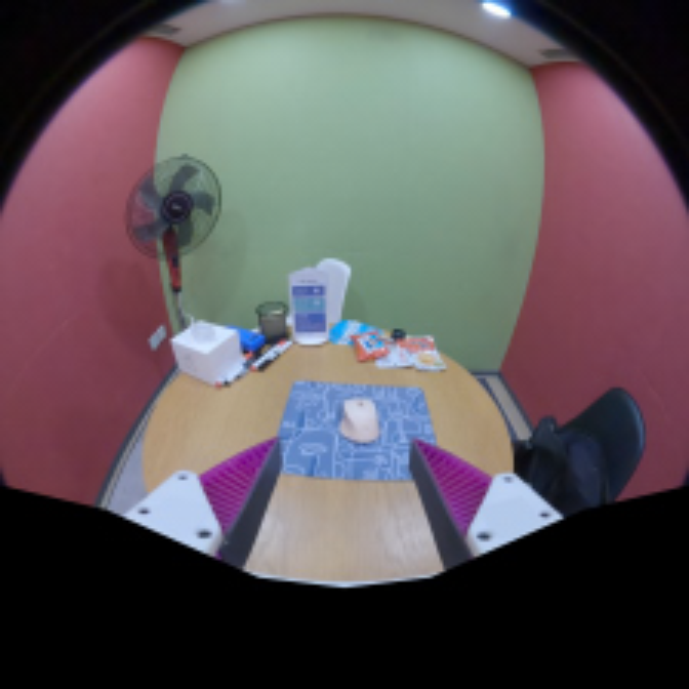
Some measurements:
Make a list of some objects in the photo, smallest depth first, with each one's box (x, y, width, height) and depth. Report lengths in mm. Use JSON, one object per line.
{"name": "beige computer mouse", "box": [338, 397, 40, 46], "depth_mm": 467}
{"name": "blue mouse pad", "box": [277, 381, 160, 99], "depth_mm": 474}
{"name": "white tissue box", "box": [172, 323, 71, 61], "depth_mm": 535}
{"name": "marker pen", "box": [252, 341, 40, 31], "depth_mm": 693}
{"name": "white sign stand", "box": [289, 268, 40, 76], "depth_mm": 696}
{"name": "orange snack packet", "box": [351, 332, 37, 31], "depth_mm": 720}
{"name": "black electric fan", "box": [126, 157, 95, 172], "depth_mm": 776}
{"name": "blue snack packet", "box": [329, 320, 55, 24], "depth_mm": 812}

